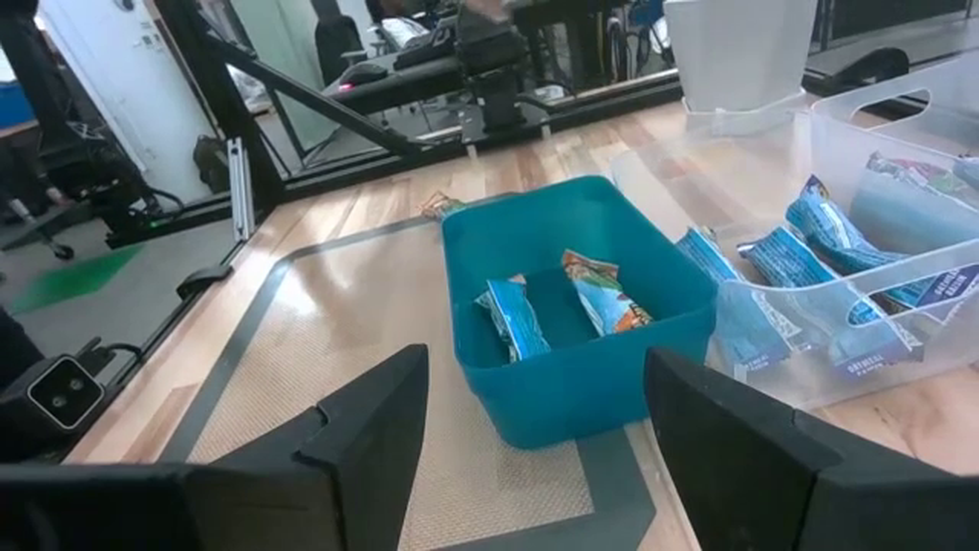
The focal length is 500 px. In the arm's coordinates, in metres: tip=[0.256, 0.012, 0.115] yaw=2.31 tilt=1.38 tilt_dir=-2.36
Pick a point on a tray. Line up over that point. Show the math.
Tray: pixel (569, 308)
Going straight down, the gripper lands: below the picture
Error right in the picture ≈ 0.018 m
Error up in the picture ≈ 0.210 m
Picture right, in the arm's axes = (cos(yaw), sin(yaw)) = (cos(2.31), sin(2.31)) = (-0.674, 0.739)
Picture up, in the arm's axes = (-sin(yaw), cos(yaw)) = (-0.739, -0.674)
Move = error right · picture right + error up · picture up = 0.018 · (-0.674, 0.739) + 0.210 · (-0.739, -0.674) = (-0.167, -0.128) m
Target = tip + move = (0.256, 0.012) + (-0.167, -0.128) = (0.089, -0.116) m
Length of the move = √((-0.167)² + (-0.128)²) = 0.210 m
Lined up before the move (within 0.02 m)? 0.210 ≥ 0.02, so no
